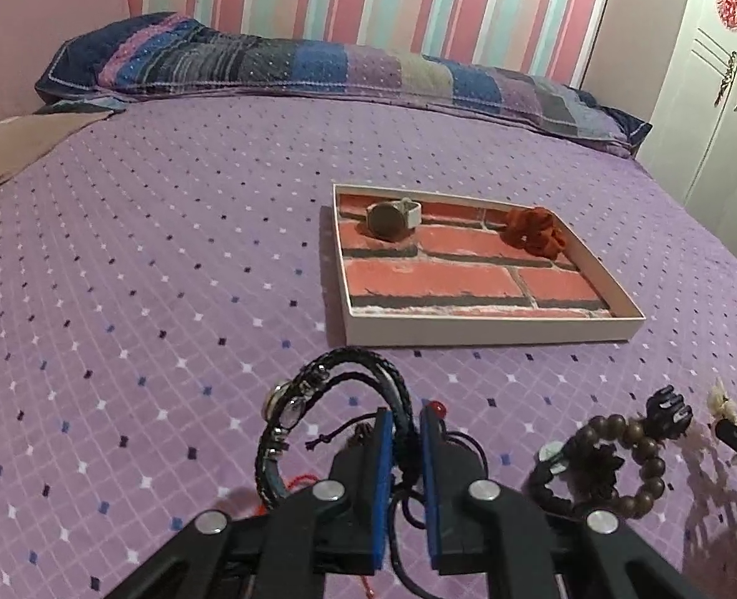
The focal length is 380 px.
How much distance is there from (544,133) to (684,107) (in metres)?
0.703

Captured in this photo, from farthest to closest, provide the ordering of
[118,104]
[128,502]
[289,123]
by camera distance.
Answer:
[118,104]
[289,123]
[128,502]

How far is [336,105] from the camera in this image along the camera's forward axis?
95.3 cm

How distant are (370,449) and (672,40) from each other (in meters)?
1.724

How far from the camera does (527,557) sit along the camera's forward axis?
0.050 m

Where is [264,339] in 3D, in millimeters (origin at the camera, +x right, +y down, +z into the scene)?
(-85, 31, 303)

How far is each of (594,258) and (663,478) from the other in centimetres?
30.2

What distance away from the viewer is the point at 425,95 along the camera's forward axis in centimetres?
104.0

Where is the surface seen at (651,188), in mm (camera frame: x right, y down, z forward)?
(901, -376, 958)

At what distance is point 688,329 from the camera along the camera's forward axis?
1.319 ft

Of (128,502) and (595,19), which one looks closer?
(128,502)

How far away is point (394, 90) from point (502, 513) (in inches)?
46.11

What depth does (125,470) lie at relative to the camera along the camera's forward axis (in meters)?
0.195

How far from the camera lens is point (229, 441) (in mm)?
229

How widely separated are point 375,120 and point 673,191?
1377 millimetres

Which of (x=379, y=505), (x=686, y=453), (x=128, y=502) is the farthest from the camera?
(x=686, y=453)

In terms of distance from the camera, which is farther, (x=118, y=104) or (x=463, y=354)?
(x=118, y=104)

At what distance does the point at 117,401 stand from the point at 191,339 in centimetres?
8.2

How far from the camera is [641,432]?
248mm

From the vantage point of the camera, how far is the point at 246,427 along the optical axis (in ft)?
0.784

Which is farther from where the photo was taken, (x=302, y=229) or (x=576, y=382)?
(x=302, y=229)

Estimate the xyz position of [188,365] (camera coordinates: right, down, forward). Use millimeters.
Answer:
(-140, 49, 270)

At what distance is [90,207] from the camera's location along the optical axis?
1.426 feet
